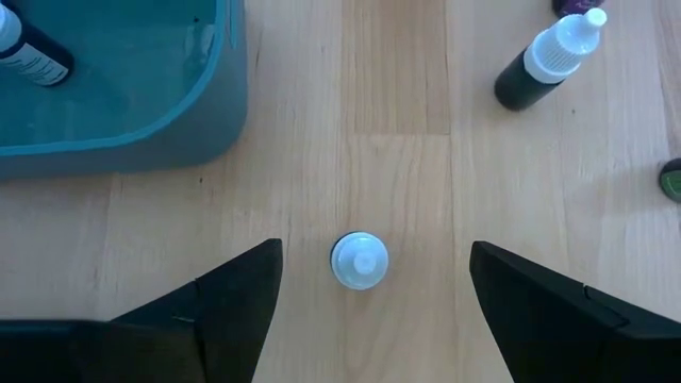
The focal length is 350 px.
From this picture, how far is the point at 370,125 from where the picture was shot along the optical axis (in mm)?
146

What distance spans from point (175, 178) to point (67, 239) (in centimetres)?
4.9

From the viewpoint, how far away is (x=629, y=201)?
0.468 feet

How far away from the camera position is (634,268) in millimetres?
139

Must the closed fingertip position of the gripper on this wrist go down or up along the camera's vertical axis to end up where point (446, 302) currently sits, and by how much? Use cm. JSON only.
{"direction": "down", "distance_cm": 2.3}

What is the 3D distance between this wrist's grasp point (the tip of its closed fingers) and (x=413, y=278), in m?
0.04

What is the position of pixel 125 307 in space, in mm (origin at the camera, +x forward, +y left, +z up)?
(133, 85, -44)

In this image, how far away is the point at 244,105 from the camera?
0.448 feet

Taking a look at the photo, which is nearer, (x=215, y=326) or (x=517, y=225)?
(x=215, y=326)

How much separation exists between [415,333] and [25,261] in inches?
6.18

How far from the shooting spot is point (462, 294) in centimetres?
13.6

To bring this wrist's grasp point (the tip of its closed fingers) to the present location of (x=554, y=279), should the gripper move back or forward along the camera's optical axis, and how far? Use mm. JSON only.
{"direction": "back", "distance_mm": 32}

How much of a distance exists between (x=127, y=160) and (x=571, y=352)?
0.12 m

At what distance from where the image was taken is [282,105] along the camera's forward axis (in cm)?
14.6

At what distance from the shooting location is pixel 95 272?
0.443 feet

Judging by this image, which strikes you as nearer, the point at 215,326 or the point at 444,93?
the point at 215,326

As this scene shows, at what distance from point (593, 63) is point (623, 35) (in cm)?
2.0

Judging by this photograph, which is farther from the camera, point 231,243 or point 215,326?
point 231,243

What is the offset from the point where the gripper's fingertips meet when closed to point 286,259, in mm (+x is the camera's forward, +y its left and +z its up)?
(27, 33, -6)

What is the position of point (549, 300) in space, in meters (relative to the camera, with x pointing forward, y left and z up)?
(0.071, -0.043, -0.022)

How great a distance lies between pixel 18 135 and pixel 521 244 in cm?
21.1

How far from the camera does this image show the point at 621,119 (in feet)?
0.49

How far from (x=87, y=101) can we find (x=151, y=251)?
0.07 meters

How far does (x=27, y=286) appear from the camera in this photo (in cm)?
13.4

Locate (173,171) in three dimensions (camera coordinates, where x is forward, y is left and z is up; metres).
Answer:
(0.141, 0.070, 0.010)
